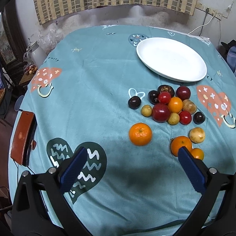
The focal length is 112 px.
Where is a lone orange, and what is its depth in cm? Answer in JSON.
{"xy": [140, 134], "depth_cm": 20.2}
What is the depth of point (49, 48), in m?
0.70
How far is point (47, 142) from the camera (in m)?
0.19
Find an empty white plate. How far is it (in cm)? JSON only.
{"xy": [171, 58], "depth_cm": 34.8}
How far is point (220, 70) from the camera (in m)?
0.34
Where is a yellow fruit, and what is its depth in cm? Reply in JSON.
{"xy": [197, 135], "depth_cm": 20.8}
